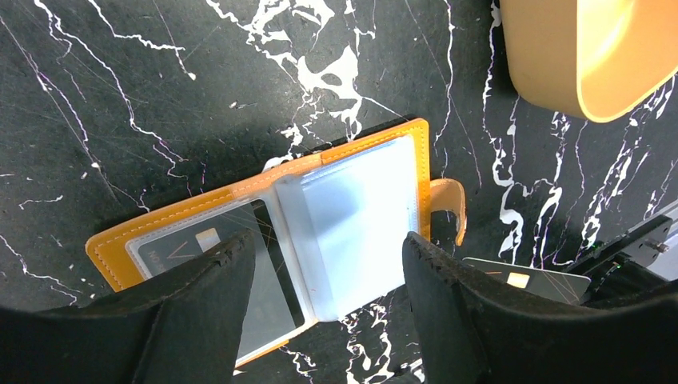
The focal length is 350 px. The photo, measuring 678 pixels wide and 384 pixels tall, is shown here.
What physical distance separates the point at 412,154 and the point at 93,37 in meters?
0.14

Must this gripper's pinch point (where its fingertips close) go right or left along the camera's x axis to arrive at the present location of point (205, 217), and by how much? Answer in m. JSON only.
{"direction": "left", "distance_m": 0.053}

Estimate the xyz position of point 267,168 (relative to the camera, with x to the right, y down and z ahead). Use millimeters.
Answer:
(-29, -12, 153)

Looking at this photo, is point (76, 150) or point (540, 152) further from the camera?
point (540, 152)

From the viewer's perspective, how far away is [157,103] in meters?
0.12

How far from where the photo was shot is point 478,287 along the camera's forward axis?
8.3cm

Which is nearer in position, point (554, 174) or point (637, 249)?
point (554, 174)

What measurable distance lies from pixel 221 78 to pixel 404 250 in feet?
0.33

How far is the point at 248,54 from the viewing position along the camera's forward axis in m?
0.13

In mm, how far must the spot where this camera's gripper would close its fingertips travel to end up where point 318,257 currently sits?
29

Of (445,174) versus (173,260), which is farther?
(445,174)

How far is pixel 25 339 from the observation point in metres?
0.04

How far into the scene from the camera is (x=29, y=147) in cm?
11.4

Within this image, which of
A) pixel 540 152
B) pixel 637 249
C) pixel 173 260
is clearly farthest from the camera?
pixel 637 249

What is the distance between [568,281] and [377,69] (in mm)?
133

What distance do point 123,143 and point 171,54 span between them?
0.04 meters

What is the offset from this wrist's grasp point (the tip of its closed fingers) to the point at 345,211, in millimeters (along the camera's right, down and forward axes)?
(9, -10, 19)

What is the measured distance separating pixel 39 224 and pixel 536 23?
21.5 centimetres

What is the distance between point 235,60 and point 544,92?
0.478 feet

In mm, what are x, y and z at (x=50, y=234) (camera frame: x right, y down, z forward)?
(-106, 15, 128)

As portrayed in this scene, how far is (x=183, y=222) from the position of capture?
0.482ft

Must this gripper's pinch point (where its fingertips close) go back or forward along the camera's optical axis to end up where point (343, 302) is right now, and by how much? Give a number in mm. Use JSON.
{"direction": "forward", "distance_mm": 44}

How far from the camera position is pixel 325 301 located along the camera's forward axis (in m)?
0.19

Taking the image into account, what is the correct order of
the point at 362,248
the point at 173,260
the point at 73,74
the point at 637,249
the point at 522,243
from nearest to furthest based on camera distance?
1. the point at 73,74
2. the point at 173,260
3. the point at 362,248
4. the point at 522,243
5. the point at 637,249

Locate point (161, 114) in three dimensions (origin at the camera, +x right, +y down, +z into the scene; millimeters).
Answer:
(-63, -30, 126)

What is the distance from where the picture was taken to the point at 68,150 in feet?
0.39

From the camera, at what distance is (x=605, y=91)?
185mm
